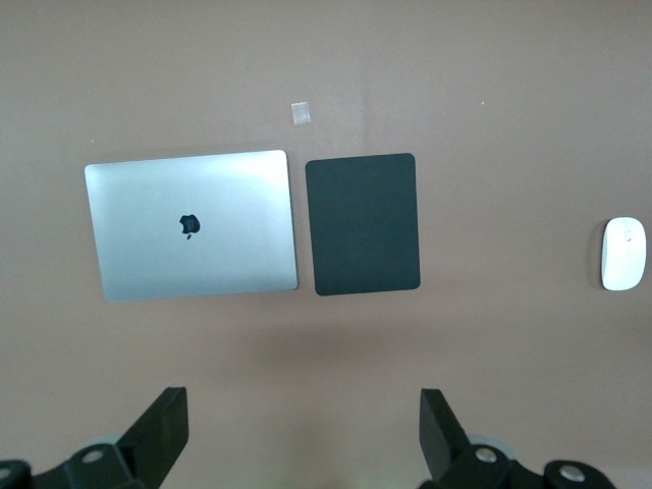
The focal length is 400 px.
From this vantage point, how far off is the spot at column 327, row 397?
Roughly 0.641 m.
If I'm looking through this camera, how far away is the spot at column 144, row 431?
0.118 m from the camera.
How far does the spot at column 191, row 52 lie from the point of view of this shot?
The spot at column 191, row 52 sits about 0.563 m away.
Could you estimate how far the spot at column 335, row 349 is from the camera?
I'd estimate 0.629 m.
